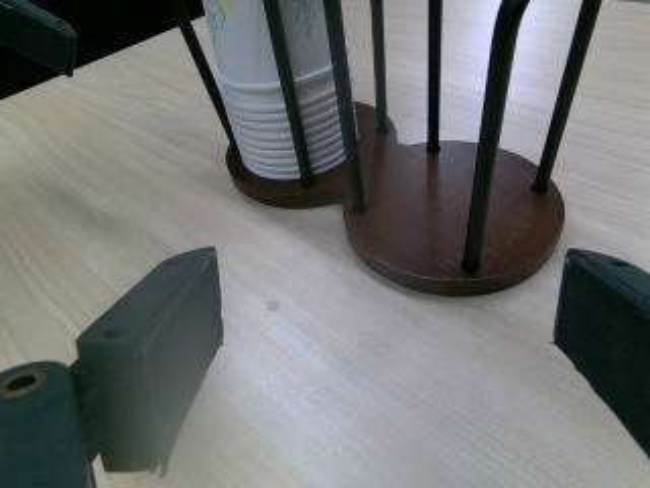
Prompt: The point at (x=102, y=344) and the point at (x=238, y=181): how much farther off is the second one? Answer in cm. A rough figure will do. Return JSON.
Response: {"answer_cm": 19}

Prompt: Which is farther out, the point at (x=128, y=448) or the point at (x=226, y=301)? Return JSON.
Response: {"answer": "point at (x=226, y=301)"}

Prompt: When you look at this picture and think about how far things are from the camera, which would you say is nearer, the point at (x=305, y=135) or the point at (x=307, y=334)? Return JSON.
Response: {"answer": "point at (x=307, y=334)"}

